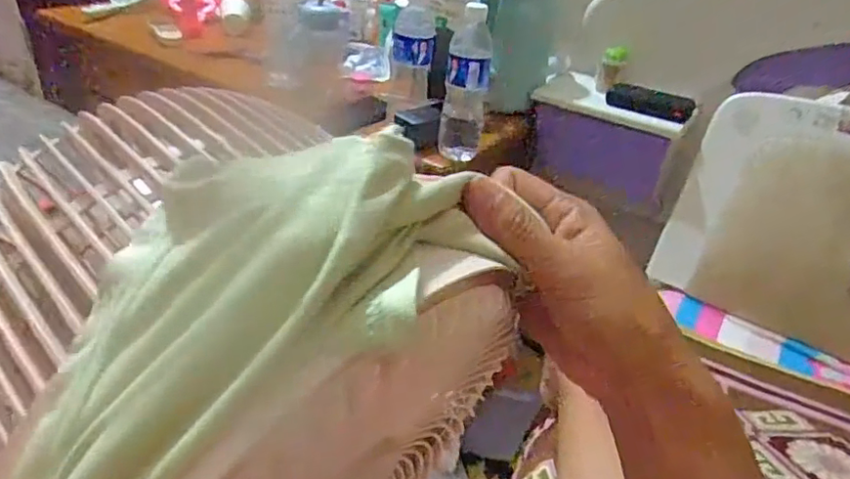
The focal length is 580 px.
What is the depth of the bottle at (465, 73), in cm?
86.2
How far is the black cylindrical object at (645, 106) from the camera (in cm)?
99.3
